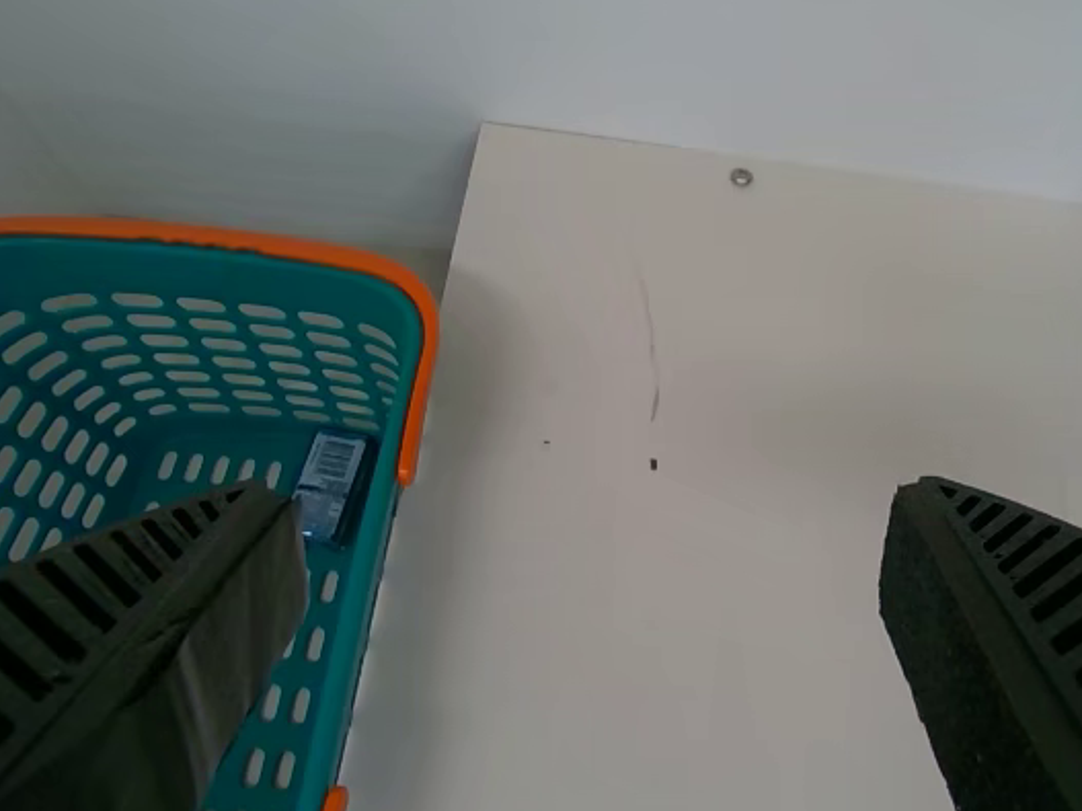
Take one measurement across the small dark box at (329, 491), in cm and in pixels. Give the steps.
Actual size: about 7.6 cm
Opposite edges: (316, 540), (347, 432)
Apparent size = sqrt((347 - 316)^2 + (540 - 432)^2) = 112 px
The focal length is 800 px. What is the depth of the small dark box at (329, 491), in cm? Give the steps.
Distance = focal length * actual size / apparent size = 800 * 7.6 / 112 = 54.3 cm
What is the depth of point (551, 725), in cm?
36.7
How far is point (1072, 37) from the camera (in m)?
0.435
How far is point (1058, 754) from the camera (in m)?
0.070
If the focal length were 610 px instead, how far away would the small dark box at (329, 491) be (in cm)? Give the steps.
Distance = focal length * actual size / apparent size = 610 * 7.6 / 112 = 41.4 cm
